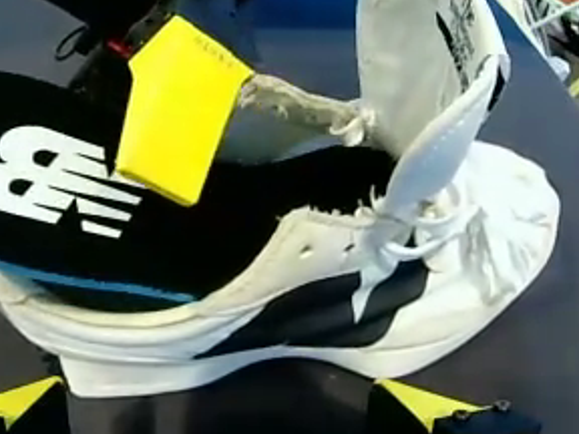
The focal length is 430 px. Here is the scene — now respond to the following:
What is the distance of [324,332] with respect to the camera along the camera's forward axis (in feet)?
0.52

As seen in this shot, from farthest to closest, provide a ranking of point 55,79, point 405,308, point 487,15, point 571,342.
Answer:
point 55,79
point 571,342
point 405,308
point 487,15

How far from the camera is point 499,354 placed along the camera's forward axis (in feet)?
0.70

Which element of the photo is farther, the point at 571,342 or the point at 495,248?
the point at 571,342

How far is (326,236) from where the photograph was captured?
121mm

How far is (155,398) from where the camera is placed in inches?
7.46

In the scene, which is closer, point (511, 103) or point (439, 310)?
point (439, 310)

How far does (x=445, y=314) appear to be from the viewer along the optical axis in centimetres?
17.7

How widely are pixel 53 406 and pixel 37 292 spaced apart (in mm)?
51

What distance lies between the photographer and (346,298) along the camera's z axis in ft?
0.49

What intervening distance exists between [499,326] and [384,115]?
0.15m

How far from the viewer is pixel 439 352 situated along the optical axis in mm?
191

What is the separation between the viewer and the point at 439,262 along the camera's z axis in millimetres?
168

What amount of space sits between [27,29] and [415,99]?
408 mm

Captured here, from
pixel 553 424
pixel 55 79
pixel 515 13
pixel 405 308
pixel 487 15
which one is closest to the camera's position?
pixel 487 15

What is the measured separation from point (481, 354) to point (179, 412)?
165mm

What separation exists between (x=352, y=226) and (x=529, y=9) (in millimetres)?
1732

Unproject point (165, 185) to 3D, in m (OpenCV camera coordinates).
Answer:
(-0.028, -0.007, 0.093)

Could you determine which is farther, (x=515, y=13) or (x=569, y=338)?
(x=515, y=13)

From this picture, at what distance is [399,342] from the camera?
180 millimetres

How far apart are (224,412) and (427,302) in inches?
4.27

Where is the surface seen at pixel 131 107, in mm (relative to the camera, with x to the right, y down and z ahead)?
(-37, -26, 94)

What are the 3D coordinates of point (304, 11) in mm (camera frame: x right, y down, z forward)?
(20, -195, 372)
